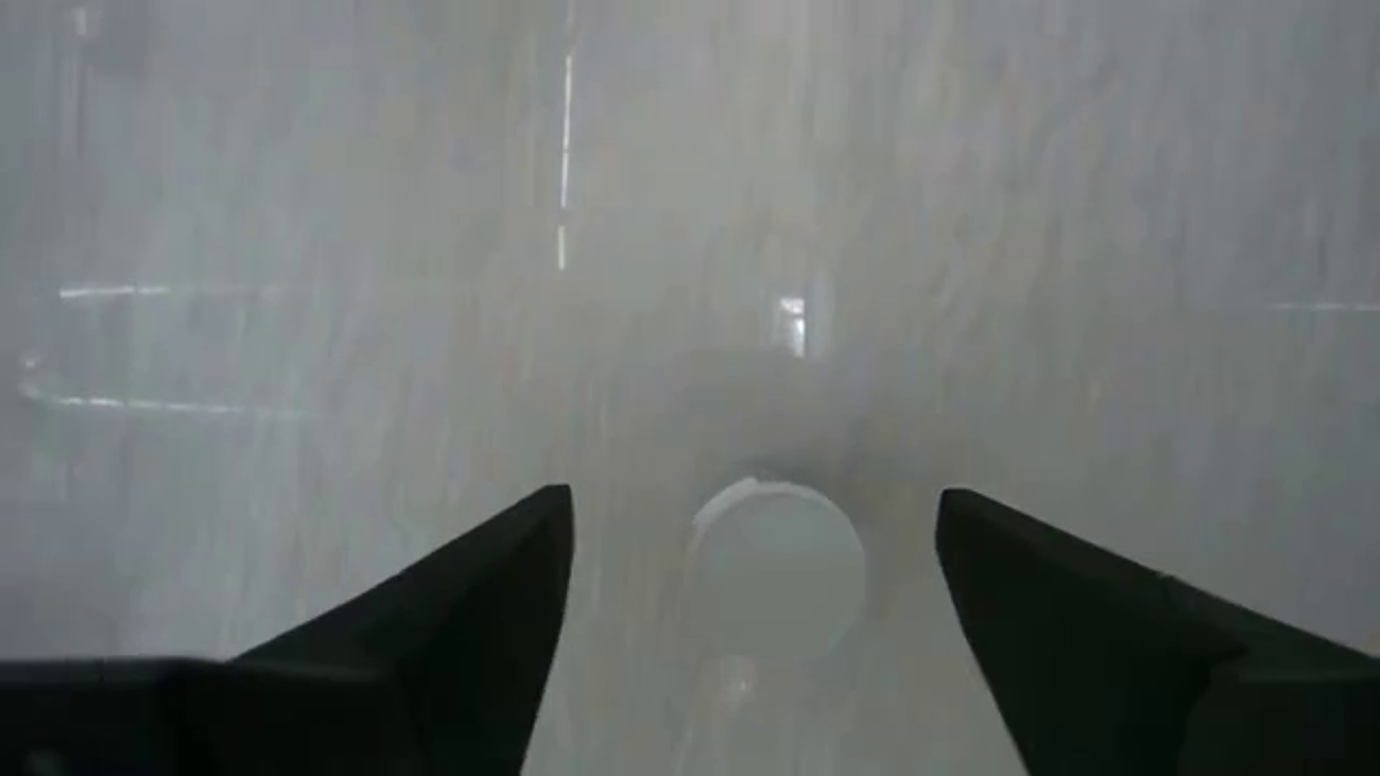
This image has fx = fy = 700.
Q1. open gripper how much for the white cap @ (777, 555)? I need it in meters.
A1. Roughly 0.024 meters

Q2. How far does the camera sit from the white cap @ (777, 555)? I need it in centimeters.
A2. Roughly 9.8 centimeters

